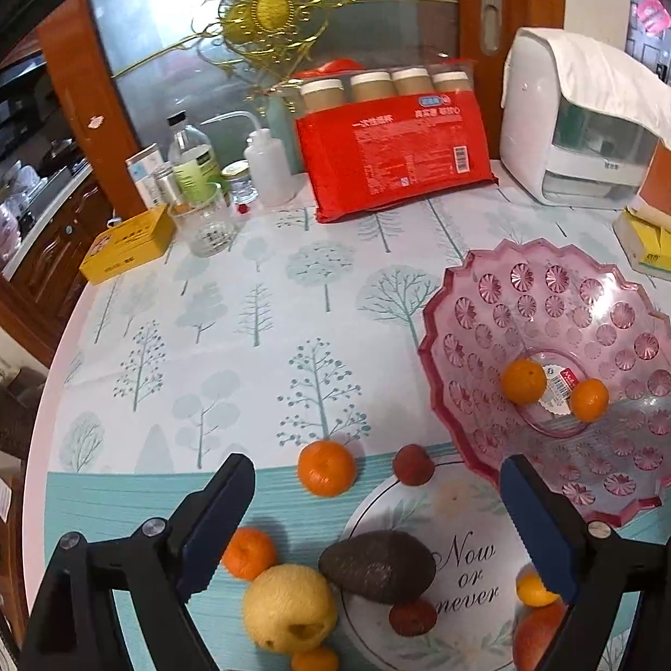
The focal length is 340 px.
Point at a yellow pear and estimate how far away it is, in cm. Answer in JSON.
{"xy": [289, 606], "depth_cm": 16.8}
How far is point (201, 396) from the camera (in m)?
0.315
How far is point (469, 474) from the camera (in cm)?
26.3
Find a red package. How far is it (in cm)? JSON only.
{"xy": [403, 155], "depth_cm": 38.2}
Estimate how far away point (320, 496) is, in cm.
24.4
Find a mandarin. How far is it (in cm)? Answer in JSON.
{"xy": [326, 468], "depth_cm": 23.9}
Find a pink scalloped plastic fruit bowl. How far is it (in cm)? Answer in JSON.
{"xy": [621, 303], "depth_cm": 28.2}
